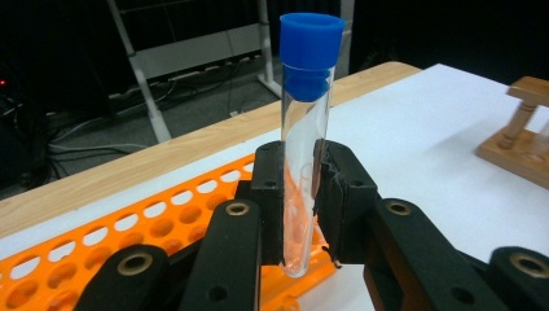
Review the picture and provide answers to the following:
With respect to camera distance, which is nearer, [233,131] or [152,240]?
[152,240]

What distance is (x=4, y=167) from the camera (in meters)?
1.10

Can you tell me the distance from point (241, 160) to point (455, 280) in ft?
0.74

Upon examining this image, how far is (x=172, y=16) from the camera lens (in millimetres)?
1649

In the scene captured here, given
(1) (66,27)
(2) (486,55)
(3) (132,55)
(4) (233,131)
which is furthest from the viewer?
(3) (132,55)

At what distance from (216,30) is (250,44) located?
1.059 feet

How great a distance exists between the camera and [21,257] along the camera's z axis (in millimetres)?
199

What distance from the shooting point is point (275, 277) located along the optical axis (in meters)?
0.17

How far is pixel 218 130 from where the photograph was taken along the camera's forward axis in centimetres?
43.1

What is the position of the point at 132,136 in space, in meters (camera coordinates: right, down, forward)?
(-0.776, -0.106, 1.533)

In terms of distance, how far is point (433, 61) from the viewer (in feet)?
3.73

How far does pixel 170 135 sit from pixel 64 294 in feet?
4.63

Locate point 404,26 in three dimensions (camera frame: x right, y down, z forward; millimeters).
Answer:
(567, -565, 1218)

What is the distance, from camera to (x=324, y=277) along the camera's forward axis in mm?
204

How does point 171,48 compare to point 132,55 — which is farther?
point 171,48

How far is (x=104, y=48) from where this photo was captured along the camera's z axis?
1.70 m

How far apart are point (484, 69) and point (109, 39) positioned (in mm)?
1911
